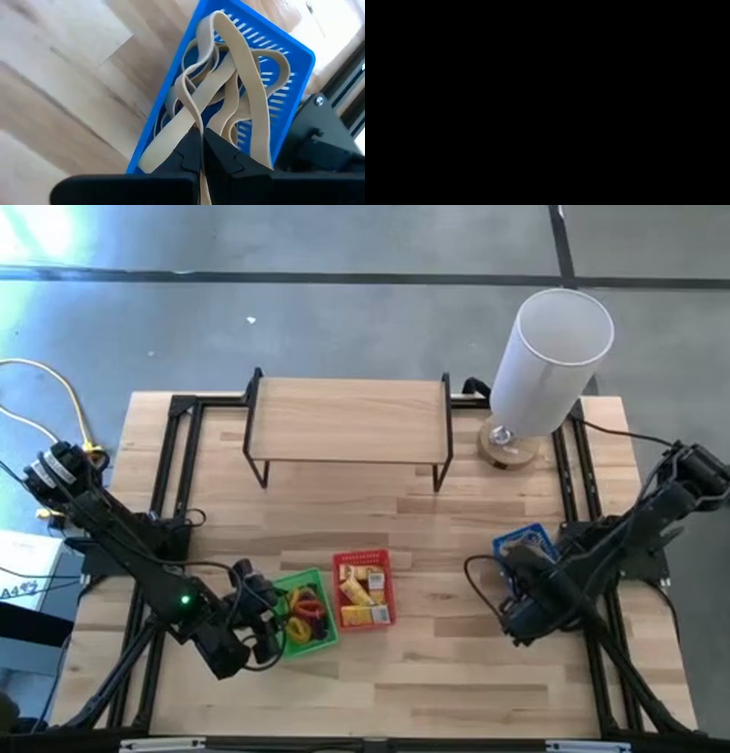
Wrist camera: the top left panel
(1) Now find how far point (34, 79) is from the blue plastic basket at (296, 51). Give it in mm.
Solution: 219 millimetres
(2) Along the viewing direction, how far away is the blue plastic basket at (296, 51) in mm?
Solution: 156 millimetres
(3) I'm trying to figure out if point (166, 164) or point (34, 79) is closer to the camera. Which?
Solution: point (166, 164)
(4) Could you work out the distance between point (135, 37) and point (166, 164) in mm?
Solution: 138 millimetres
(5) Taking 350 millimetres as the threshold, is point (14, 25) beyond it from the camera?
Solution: no
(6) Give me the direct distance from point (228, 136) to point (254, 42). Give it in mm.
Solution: 85 millimetres
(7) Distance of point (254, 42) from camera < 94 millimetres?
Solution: no
